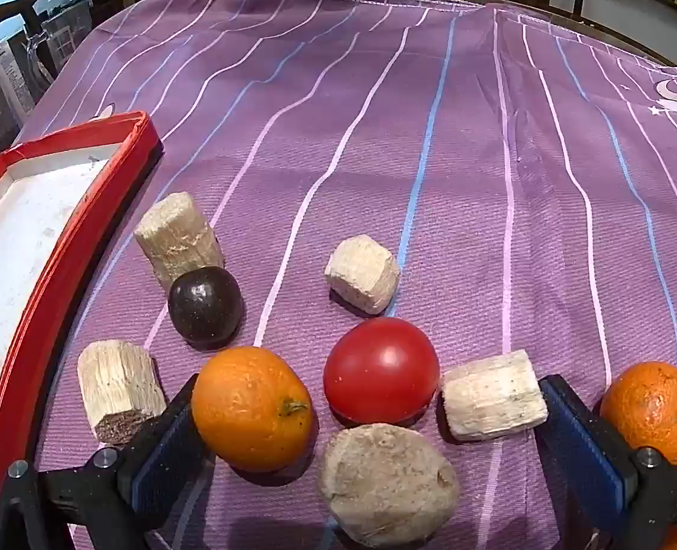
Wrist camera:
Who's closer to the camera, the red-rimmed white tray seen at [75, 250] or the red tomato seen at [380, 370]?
The red tomato
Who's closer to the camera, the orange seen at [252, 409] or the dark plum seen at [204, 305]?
The orange
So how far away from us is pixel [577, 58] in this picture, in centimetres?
About 26.5 cm
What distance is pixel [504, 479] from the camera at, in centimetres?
About 8.7 cm
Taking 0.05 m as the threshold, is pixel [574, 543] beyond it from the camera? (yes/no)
Yes
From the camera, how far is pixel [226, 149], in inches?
About 7.5 in
